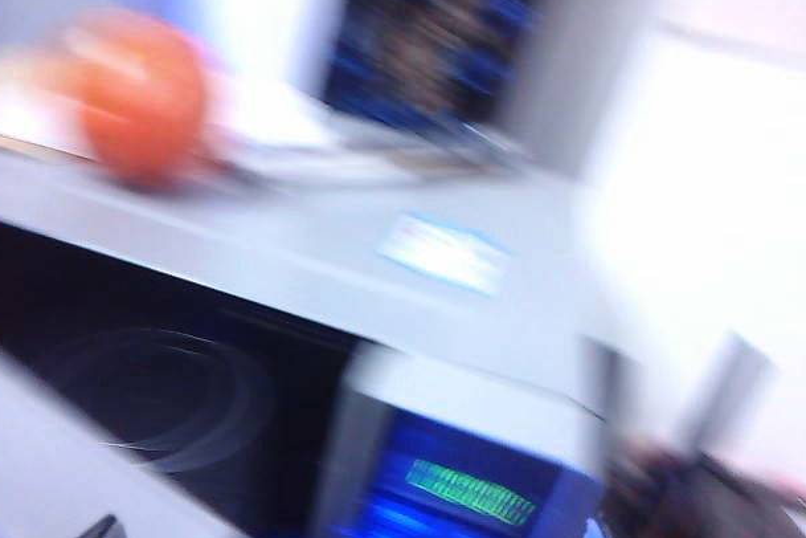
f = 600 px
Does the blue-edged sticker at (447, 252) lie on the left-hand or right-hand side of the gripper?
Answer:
right
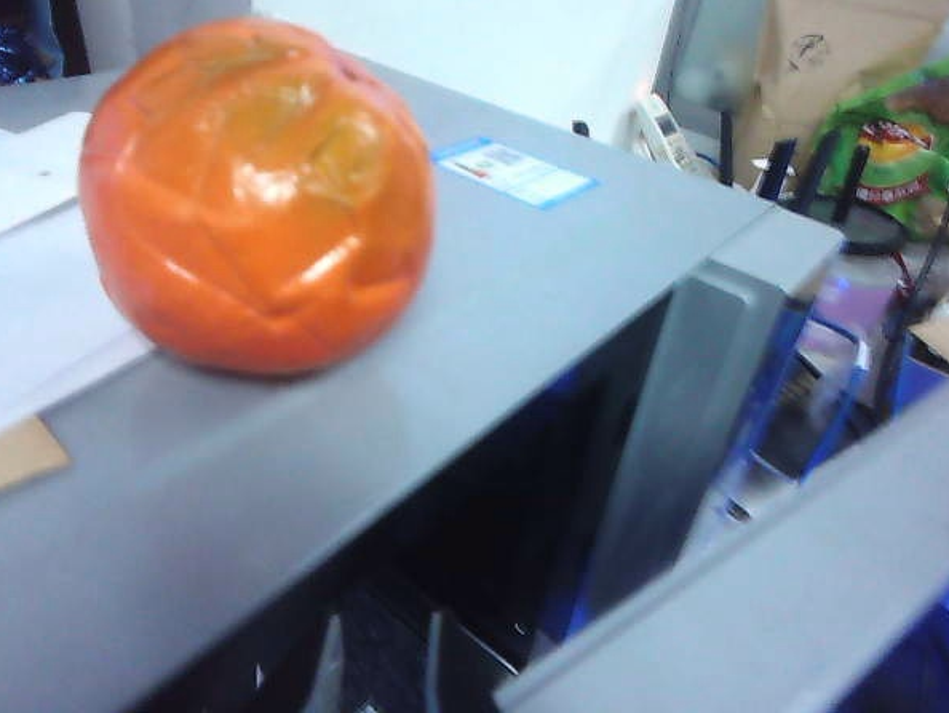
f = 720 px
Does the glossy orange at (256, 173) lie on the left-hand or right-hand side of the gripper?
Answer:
left
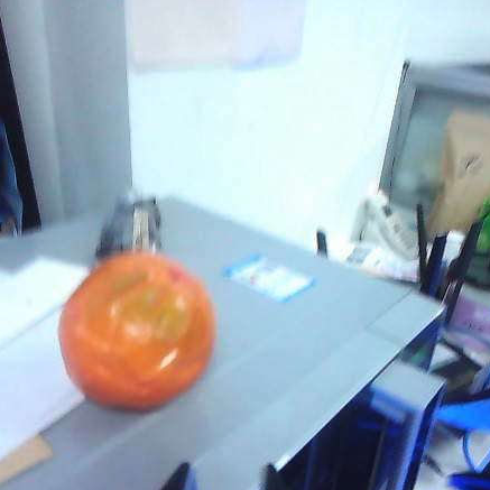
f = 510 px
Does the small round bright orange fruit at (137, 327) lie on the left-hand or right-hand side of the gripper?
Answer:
left
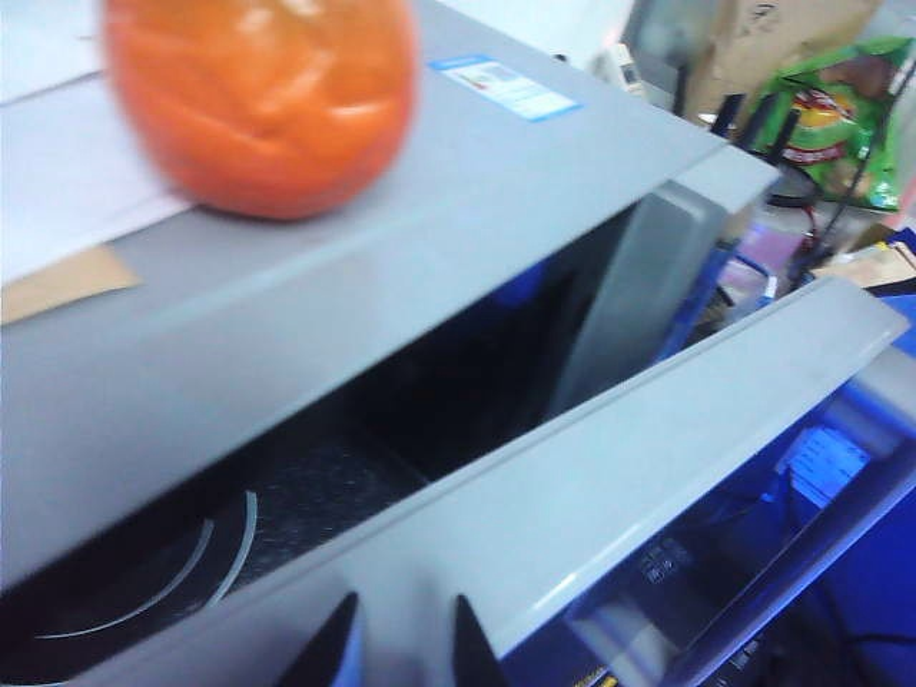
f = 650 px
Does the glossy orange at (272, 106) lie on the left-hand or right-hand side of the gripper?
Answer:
left
